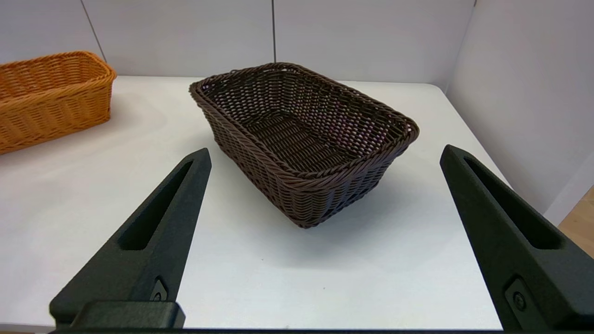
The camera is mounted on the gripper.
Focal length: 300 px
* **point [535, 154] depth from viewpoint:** 39.2 cm
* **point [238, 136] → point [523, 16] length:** 43.9 cm
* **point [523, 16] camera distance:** 42.3 cm
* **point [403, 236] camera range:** 31.3 cm
